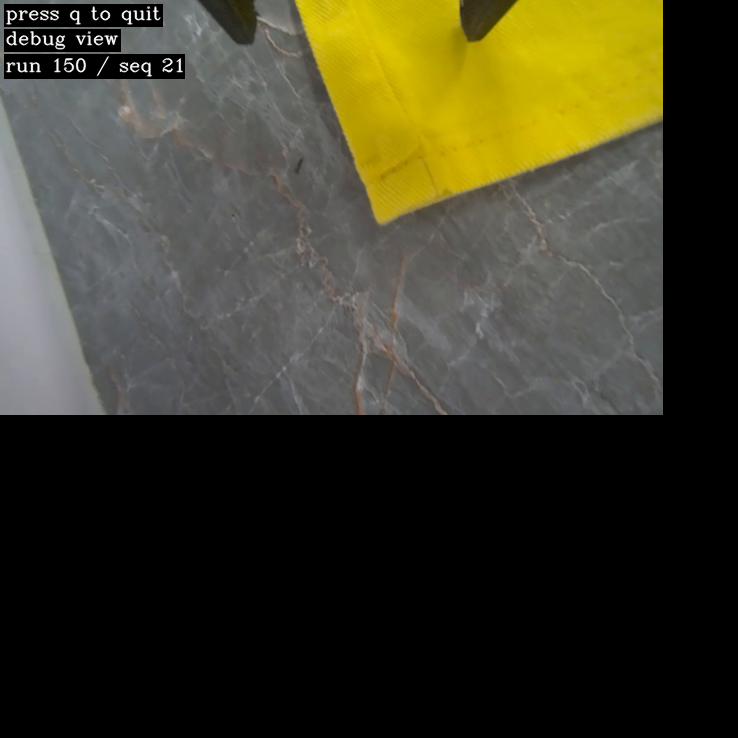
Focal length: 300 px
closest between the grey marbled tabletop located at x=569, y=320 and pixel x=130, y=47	grey marbled tabletop located at x=569, y=320
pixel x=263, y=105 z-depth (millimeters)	121
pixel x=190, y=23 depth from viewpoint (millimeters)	137
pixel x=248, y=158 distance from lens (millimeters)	121
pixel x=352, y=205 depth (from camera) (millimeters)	105
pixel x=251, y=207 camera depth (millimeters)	119
